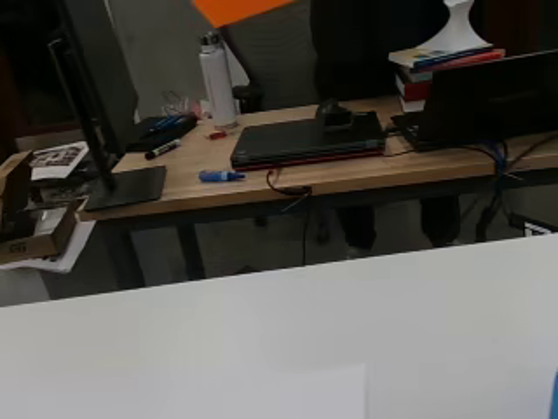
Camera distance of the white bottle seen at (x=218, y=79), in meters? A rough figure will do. ~1.44 meters.
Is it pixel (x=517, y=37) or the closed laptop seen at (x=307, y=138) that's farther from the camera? Pixel (x=517, y=37).
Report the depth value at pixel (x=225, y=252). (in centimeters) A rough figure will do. ~237 centimeters.
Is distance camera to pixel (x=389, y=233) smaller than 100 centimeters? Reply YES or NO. NO.
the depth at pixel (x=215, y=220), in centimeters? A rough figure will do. ~119 centimeters.
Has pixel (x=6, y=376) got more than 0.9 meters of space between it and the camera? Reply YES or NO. NO.
